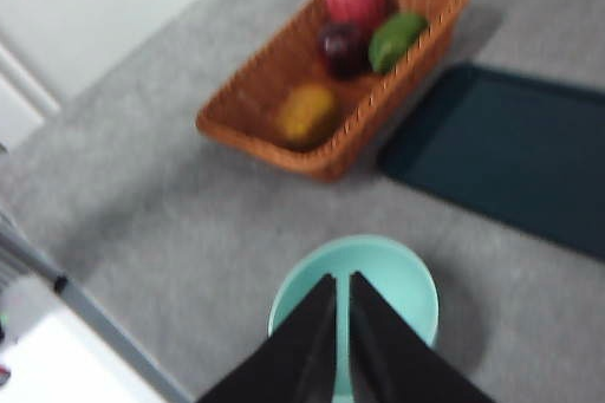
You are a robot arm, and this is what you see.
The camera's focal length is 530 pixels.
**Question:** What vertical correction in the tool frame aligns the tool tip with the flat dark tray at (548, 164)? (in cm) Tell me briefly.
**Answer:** Shift 9.3 centimetres down.

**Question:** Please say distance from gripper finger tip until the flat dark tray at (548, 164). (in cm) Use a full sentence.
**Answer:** The straight-line distance between the gripper tips and the flat dark tray at (548, 164) is 37.4 centimetres.

